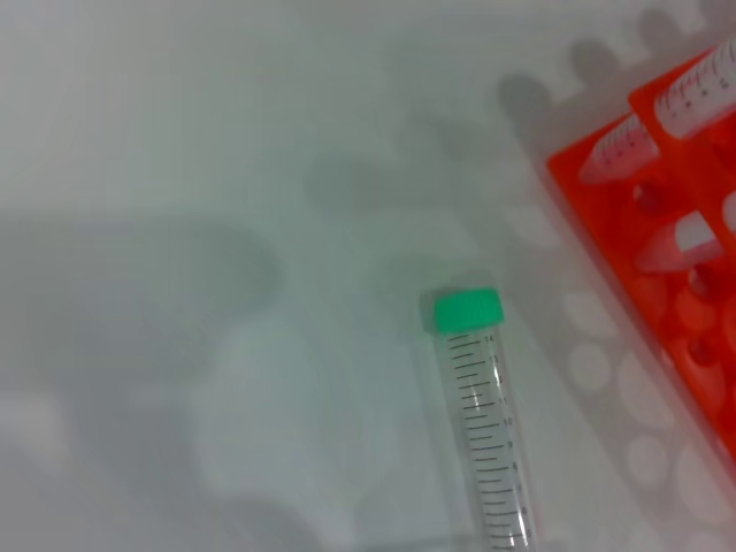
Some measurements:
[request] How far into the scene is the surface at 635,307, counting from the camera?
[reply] 24.4 cm.
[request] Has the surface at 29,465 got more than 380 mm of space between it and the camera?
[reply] No.
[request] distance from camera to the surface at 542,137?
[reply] 25.0 cm.
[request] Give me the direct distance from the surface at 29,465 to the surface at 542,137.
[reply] 19.1 cm.
